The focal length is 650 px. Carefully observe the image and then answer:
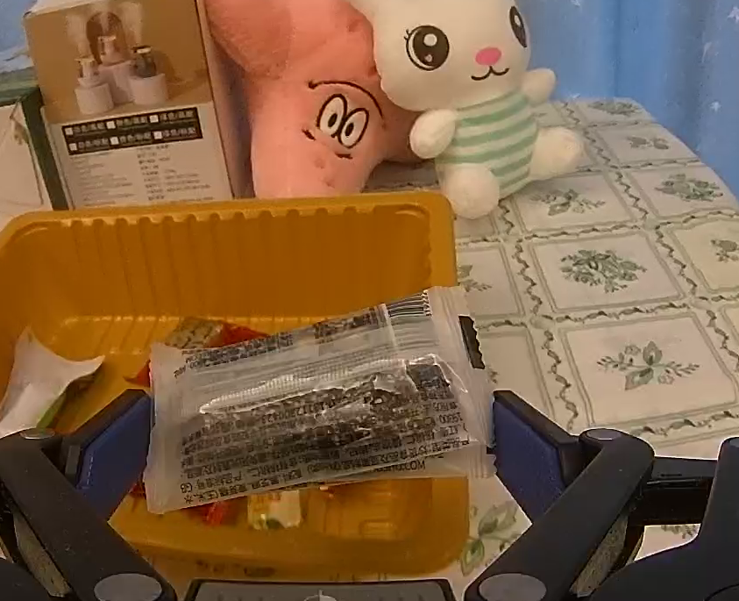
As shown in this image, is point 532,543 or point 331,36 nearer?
point 532,543

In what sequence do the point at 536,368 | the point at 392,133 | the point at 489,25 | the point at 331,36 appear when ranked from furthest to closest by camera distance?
the point at 392,133, the point at 331,36, the point at 489,25, the point at 536,368

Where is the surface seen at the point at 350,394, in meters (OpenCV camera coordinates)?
(-0.004, 0.019, 0.135)

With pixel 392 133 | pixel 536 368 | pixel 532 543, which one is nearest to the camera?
pixel 532 543

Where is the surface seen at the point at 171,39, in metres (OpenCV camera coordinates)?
(-0.136, -0.179, 0.413)

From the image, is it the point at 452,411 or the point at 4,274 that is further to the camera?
the point at 4,274

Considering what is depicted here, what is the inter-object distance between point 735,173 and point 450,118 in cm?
47.2

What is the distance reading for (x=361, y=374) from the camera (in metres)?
0.137

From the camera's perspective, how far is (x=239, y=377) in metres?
0.139

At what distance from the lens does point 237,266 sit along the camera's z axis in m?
0.370

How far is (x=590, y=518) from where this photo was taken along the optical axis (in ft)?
0.242

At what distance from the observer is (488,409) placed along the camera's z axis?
135 mm

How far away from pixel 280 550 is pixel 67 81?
38.2 cm

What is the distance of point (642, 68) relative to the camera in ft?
2.105

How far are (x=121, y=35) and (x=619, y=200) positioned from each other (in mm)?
379

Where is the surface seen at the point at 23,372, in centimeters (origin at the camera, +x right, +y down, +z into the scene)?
(-18.8, 4.3, 32.3)

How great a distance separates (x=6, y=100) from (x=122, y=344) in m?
0.212

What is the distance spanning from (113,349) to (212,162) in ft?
0.556

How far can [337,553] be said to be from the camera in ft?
0.645

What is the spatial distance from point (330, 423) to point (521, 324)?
0.253 meters

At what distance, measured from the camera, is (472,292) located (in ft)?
1.289

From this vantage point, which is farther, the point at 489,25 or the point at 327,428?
the point at 489,25

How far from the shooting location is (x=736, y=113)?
65.1 cm
